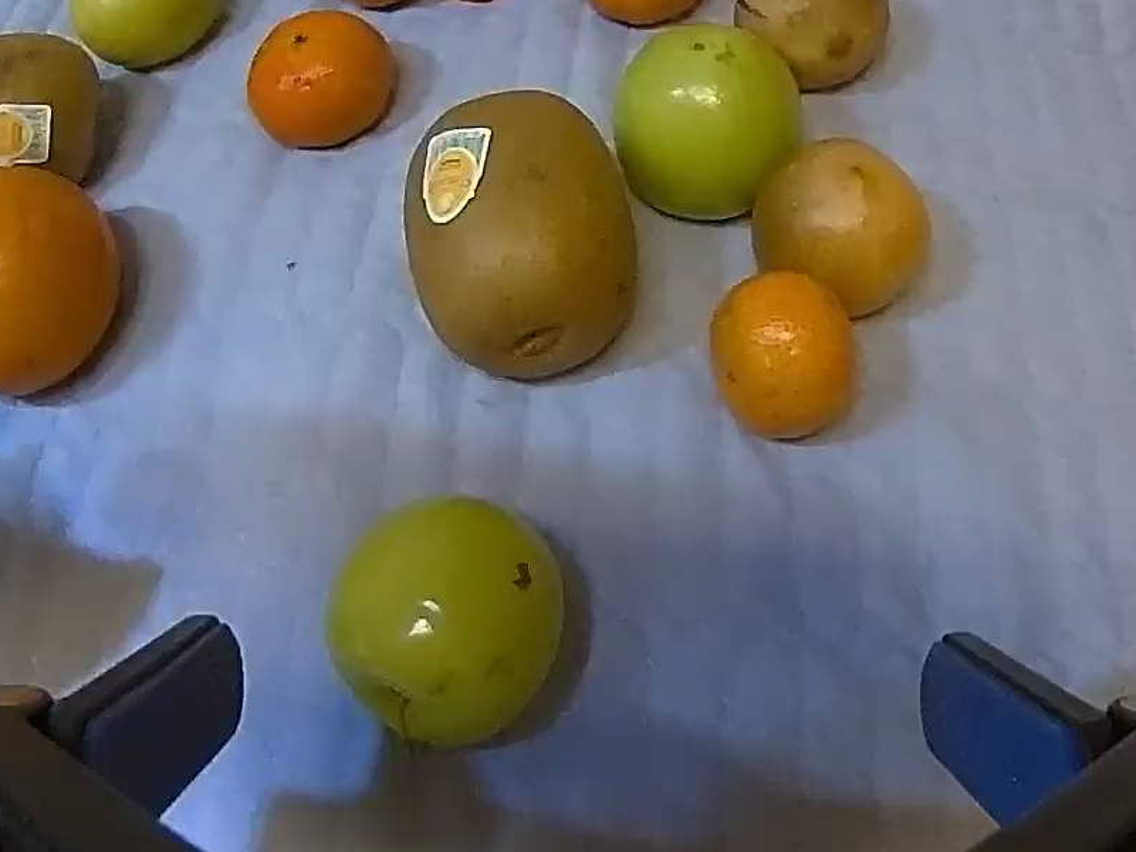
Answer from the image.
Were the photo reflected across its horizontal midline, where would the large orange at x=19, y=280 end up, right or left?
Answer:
left
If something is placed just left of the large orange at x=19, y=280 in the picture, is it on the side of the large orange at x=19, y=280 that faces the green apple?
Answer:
no
